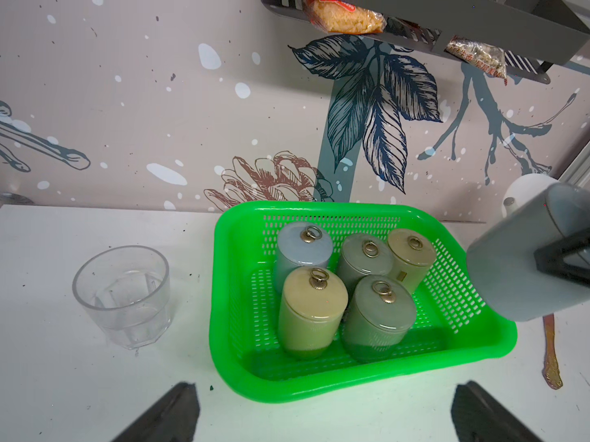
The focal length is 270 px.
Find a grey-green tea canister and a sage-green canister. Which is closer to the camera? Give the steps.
Grey-green tea canister: pixel (305, 247), depth ~ 35.9 cm
Sage-green canister: pixel (314, 299), depth ~ 30.4 cm
Depths: 30.4 < 35.9
Closer: sage-green canister
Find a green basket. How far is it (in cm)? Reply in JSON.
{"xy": [460, 333], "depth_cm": 40.8}
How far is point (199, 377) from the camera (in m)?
0.313
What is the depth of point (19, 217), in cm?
40.8
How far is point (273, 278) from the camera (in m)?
0.432
